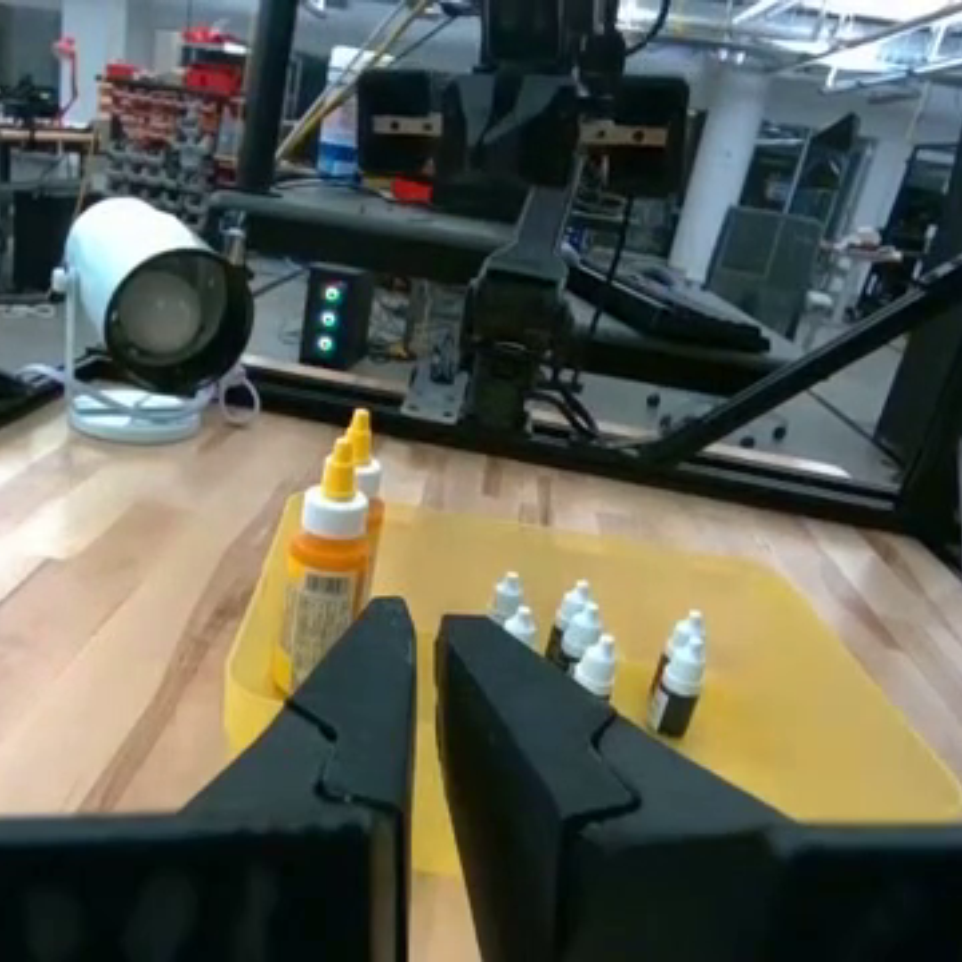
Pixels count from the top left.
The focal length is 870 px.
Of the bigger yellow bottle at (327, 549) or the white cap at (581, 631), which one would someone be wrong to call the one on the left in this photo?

the white cap

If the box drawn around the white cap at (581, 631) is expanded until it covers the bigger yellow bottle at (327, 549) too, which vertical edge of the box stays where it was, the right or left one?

right

